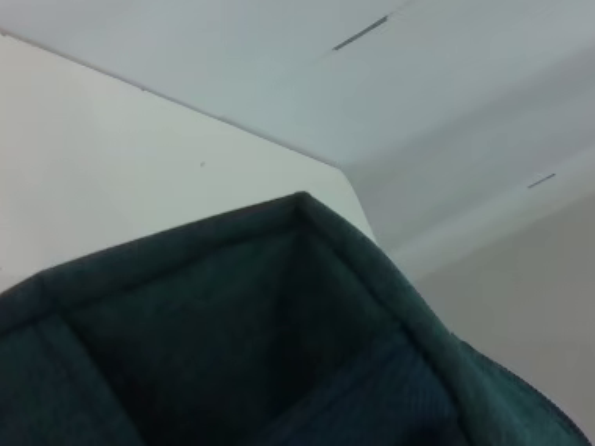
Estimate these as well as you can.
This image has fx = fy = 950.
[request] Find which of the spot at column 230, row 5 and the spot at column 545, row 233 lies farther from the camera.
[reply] spot at column 545, row 233
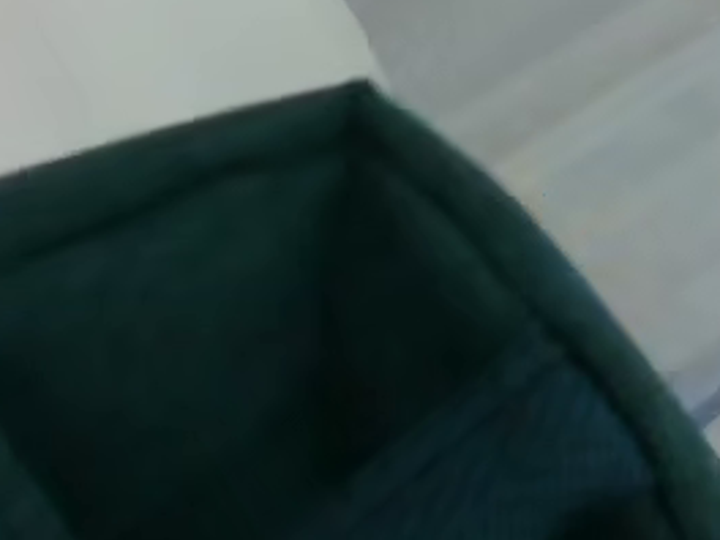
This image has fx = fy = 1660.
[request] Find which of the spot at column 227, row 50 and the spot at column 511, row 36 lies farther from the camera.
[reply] spot at column 511, row 36
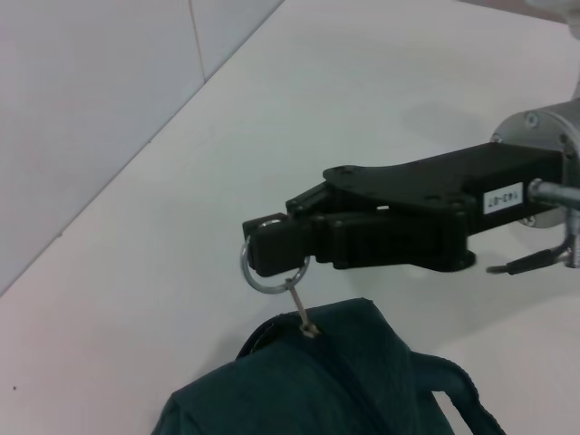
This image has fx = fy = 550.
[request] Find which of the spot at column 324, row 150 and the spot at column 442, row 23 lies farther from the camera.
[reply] spot at column 442, row 23
